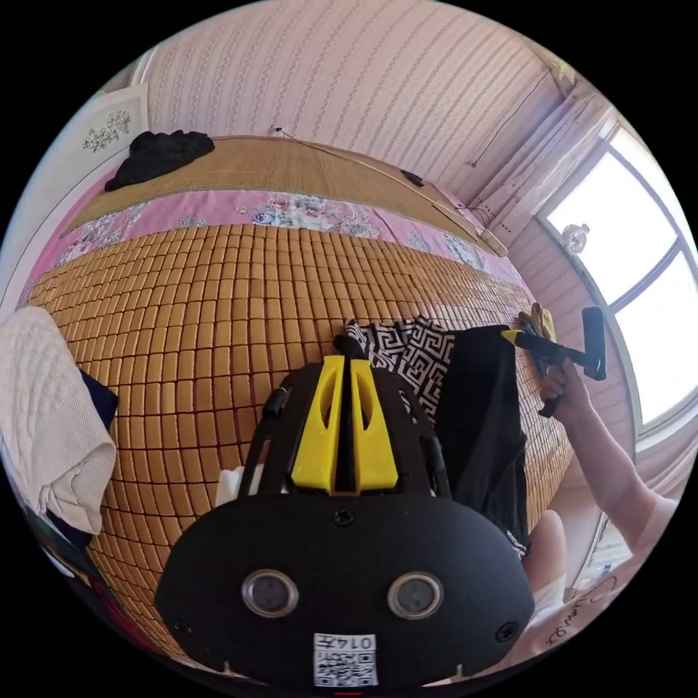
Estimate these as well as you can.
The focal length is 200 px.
Input: Can you tell how far the spot at (195, 502) is from the camera? Round it.
Output: 15 cm.
Input: From where this photo was taken, how far away is the spot at (384, 354)? Round it.
Output: 31 cm.
Input: Which one is deeper in the image, the spot at (426, 313) or the spot at (526, 317)?
Output: The spot at (526, 317).
Input: In this picture, how far from the camera is the spot at (503, 230)? Round it.
Output: 125 cm.
Input: What's the distance from my viewpoint to the spot at (515, 227)? Round it.
Output: 116 cm.
Input: please estimate depth for the spot at (204, 223)
Round it.
Output: 30 cm.
